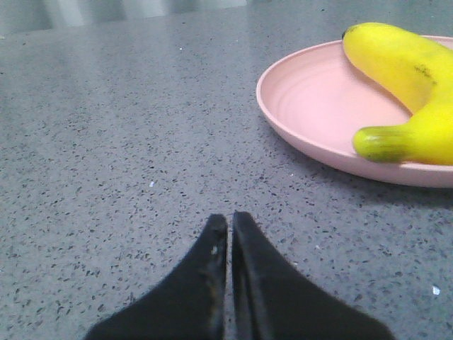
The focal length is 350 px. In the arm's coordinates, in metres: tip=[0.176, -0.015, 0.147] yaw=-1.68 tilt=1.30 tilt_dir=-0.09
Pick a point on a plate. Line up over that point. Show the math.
Plate: pixel (311, 106)
Spot straight below the gripper: (230, 322)
Offset right in the image ≈ 0.067 m
Offset up in the image ≈ 0.172 m
Image right, in the arm's axes = (cos(yaw), sin(yaw)) = (cos(-1.68), sin(-1.68)) = (-0.109, -0.994)
Image up, in the arm's axes = (-sin(yaw), cos(yaw)) = (0.994, -0.109)
Move = offset right × image right + offset up × image up = 0.067 × (-0.109, -0.994) + 0.172 × (0.994, -0.109) = (0.164, -0.085) m
New position = tip + move = (0.176, -0.015) + (0.164, -0.085) = (0.340, -0.100) m
Length of the move = √(0.164² + (-0.085)²) = 0.185 m
Already lined up (within 0.02 m)? 0.185 ≥ 0.02, so no
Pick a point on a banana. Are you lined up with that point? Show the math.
Banana: pixel (407, 85)
Spot straight below the gripper: (230, 322)
Offset right in the image ≈ 0.120 m
Offset up in the image ≈ 0.142 m
Image right, in the arm's axes = (cos(yaw), sin(yaw)) = (cos(-1.68), sin(-1.68)) = (-0.109, -0.994)
Image up, in the arm's axes = (-sin(yaw), cos(yaw)) = (0.994, -0.109)
Move = offset right × image right + offset up × image up = 0.120 × (-0.109, -0.994) + 0.142 × (0.994, -0.109) = (0.128, -0.135) m
New position = tip + move = (0.176, -0.015) + (0.128, -0.135) = (0.304, -0.150) m
Length of the move = √(0.128² + (-0.135)²) = 0.186 m
Lined up (within 0.02 m)? 0.186 ≥ 0.02, so no
